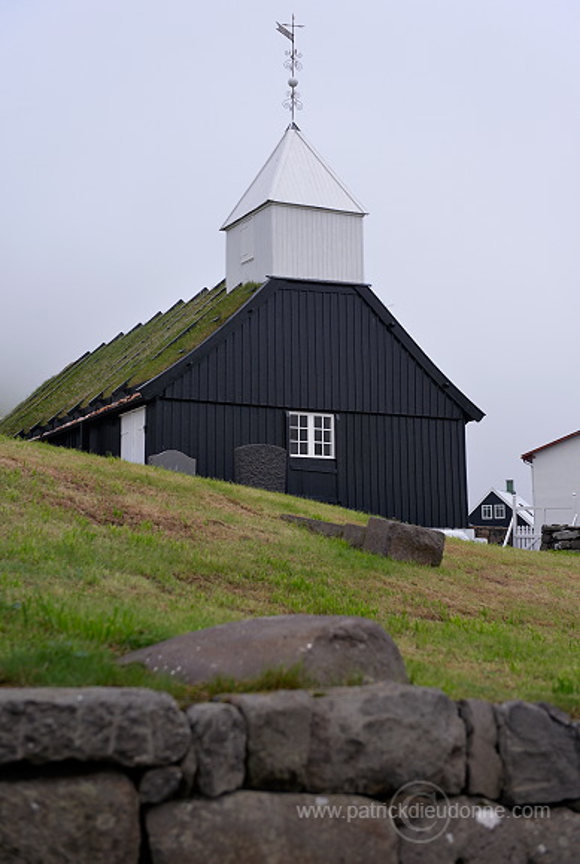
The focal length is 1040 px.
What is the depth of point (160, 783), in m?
5.488
